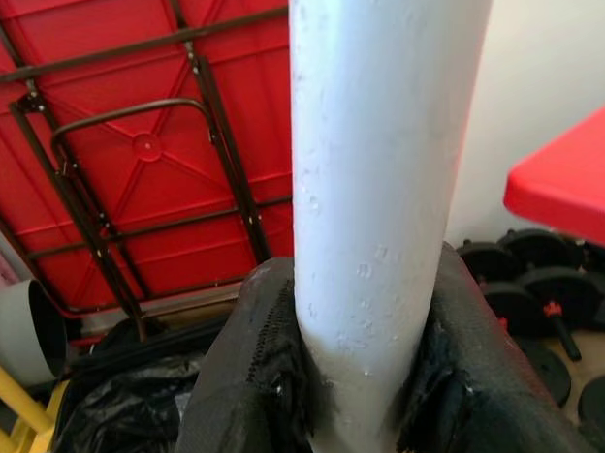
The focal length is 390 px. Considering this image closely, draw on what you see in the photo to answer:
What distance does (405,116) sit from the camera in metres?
0.065

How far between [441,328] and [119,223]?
998mm

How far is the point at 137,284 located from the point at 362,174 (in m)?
1.077

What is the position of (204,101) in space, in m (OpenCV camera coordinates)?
(-0.203, -0.261, 0.807)

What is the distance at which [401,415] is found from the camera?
0.071 m

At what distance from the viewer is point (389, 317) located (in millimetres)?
60

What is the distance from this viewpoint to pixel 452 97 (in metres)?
0.066

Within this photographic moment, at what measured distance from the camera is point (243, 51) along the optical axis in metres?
0.783

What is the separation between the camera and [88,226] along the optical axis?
0.888 meters

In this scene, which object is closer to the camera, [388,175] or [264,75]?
[388,175]

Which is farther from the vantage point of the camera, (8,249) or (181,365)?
(8,249)

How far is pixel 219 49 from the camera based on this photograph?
77.7 cm

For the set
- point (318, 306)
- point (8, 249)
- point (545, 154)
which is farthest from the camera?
point (8, 249)

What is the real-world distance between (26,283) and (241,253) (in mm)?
523

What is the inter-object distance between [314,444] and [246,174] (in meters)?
0.858

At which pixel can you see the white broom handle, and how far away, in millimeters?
(379, 177), 63 millimeters

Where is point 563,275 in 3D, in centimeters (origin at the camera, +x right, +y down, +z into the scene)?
(57.4, 10.7, 85.8)

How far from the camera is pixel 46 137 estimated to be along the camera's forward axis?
2.654 ft
